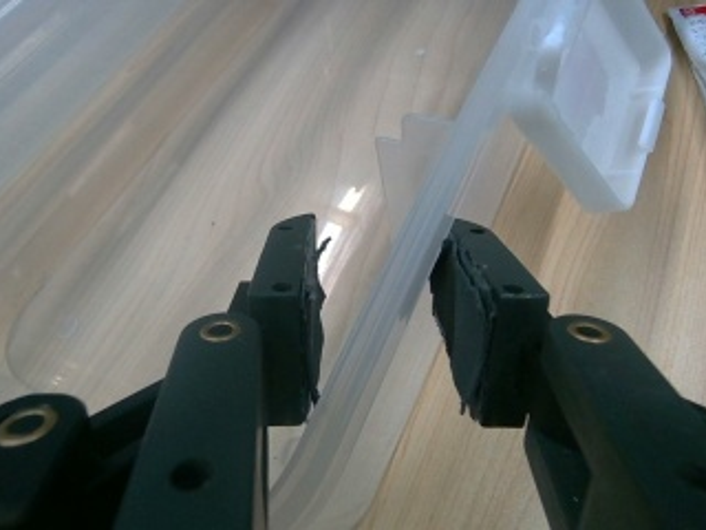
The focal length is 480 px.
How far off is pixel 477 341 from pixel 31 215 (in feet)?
0.809

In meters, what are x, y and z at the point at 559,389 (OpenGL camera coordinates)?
(0.030, -0.018, -0.071)

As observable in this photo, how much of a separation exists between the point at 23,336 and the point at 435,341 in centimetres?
17.6

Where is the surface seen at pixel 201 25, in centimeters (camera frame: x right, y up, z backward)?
(-9.7, 15.4, -30.5)

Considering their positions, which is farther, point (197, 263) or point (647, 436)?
point (197, 263)

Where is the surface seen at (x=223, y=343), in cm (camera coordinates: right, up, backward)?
(-2.0, -1.2, -7.3)

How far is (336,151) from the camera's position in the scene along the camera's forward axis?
0.232 meters

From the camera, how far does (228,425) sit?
5.8 centimetres

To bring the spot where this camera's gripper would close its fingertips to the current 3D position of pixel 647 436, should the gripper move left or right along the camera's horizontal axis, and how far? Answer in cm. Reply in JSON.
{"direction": "right", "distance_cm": 2.7}

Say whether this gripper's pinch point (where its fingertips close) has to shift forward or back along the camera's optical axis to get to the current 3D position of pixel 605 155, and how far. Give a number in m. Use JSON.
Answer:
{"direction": "forward", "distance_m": 0.024}

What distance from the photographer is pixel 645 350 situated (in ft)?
0.539

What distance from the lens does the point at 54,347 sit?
0.653 feet

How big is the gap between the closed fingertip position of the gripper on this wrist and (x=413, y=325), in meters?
0.074

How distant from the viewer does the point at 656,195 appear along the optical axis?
0.194 meters

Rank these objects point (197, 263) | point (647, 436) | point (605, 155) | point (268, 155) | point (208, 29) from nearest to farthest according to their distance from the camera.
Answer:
point (647, 436), point (605, 155), point (197, 263), point (268, 155), point (208, 29)

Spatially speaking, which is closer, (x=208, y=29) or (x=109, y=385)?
(x=109, y=385)

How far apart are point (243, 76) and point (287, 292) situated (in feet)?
0.747

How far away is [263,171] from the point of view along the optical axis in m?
0.233

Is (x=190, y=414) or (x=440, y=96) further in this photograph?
(x=440, y=96)

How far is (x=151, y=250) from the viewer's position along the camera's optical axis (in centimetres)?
21.7

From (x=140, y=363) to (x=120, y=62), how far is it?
0.207 meters

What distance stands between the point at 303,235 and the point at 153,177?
169 millimetres

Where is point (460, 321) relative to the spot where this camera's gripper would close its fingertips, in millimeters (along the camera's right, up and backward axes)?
(13, -9, 18)

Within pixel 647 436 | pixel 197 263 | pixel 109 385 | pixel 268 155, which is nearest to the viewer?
pixel 647 436

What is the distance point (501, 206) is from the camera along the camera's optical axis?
20.2 centimetres

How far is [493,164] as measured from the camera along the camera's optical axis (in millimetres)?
215
